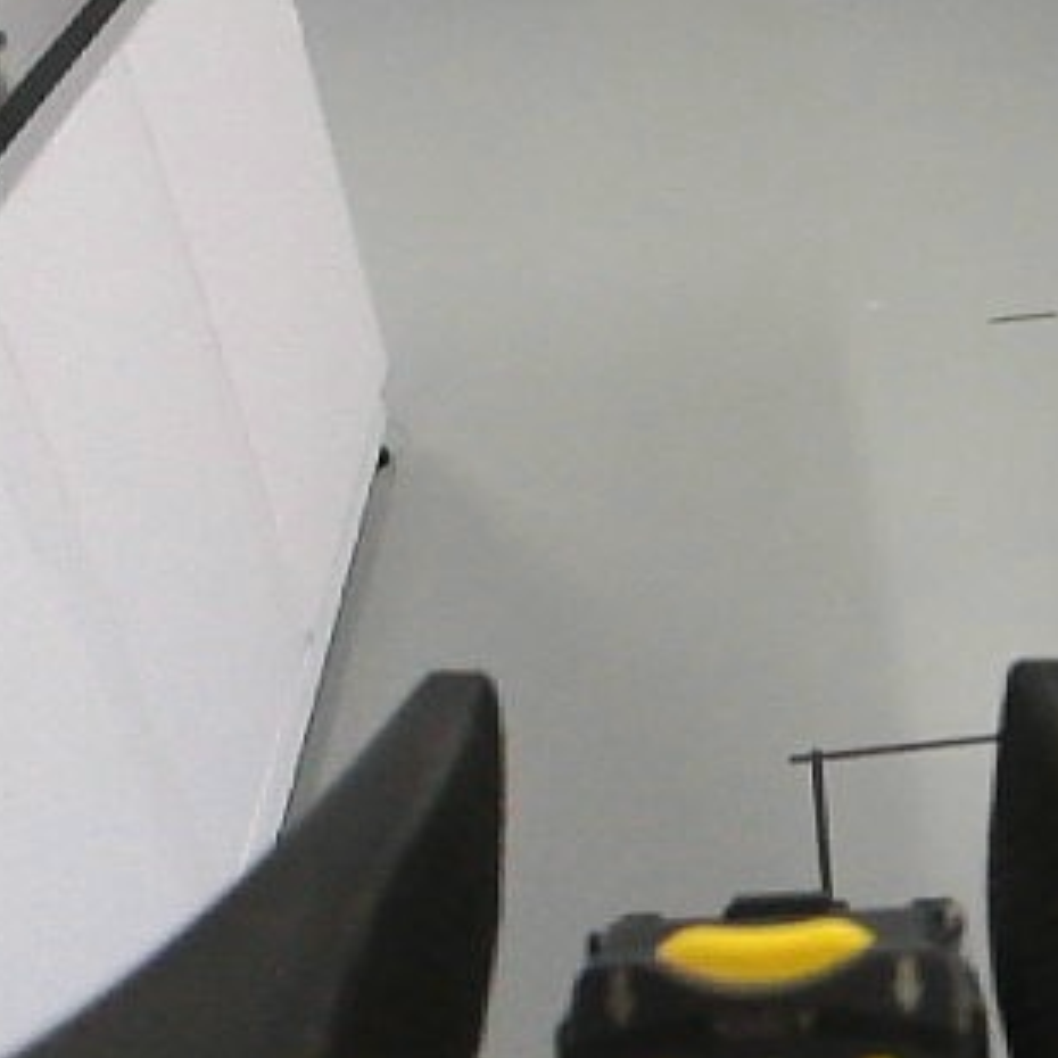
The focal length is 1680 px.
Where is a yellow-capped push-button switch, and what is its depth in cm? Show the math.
Location: (721, 953)
Edges: (660, 962), (868, 946)
Span in the image = √((868 − 660)² + (962 − 946)²) = 209 px
Real span ≈ 1.3 cm
Depth = focal length × real span / span in the image = 1680 × 1.3 / 209 = 10.4 cm
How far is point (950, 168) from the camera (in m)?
2.51
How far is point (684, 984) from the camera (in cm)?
10.6
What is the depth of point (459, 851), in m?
0.08
